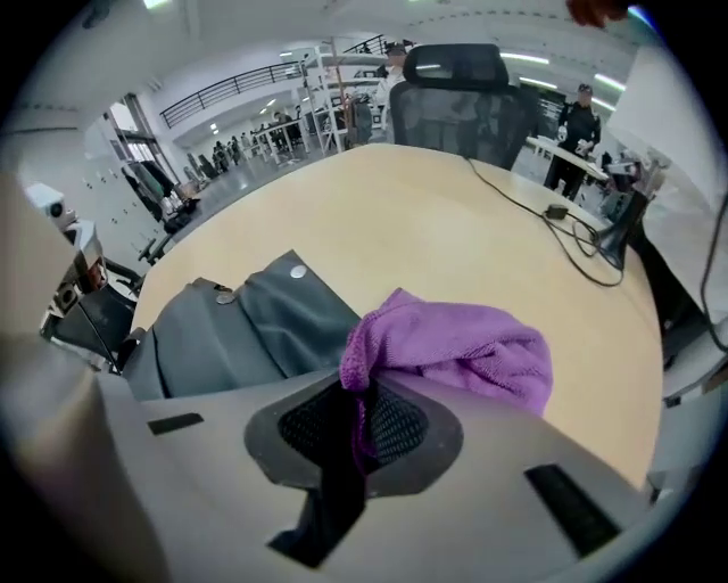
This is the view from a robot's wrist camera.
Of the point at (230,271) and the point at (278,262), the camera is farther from the point at (230,271).
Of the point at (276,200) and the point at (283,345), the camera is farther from the point at (276,200).
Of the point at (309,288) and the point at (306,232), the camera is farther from the point at (306,232).
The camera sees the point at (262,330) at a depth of 13.5 centimeters.
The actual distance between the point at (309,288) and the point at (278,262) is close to 6.9 centimeters.
